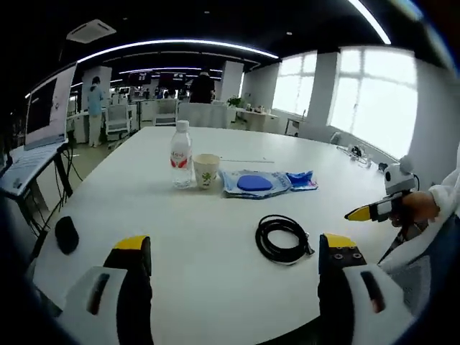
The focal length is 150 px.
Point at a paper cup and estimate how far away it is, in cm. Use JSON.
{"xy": [205, 171], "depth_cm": 37.2}
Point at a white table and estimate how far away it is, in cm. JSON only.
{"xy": [215, 287], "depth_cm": 17.6}
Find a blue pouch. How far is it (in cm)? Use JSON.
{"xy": [254, 182], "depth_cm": 44.7}
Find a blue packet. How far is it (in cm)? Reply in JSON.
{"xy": [302, 180], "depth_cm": 50.3}
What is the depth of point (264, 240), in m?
0.27
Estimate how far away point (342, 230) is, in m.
0.30
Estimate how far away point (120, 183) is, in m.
0.35
